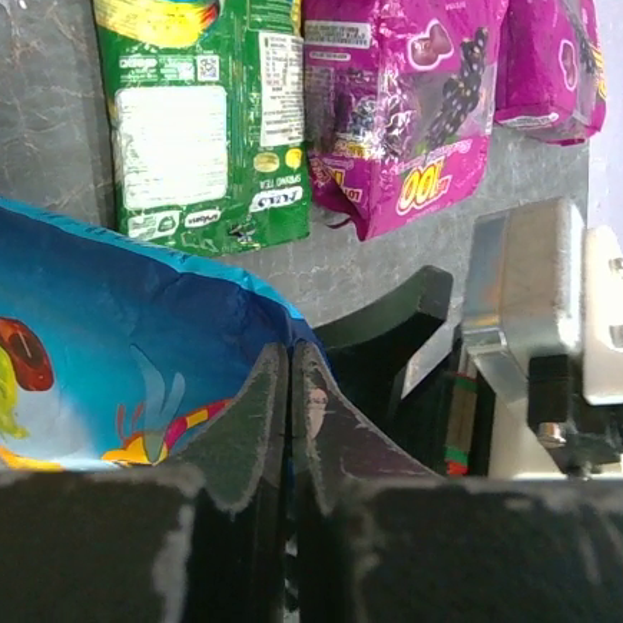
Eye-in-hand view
Would tapping the shiny blue candy bag at pixel (100, 332) from the right move it closer to the middle of the image?
Answer:
no
To push the shiny blue candy bag at pixel (100, 332) aside, should the gripper travel along the left or right part of the frame?
Answer:
left
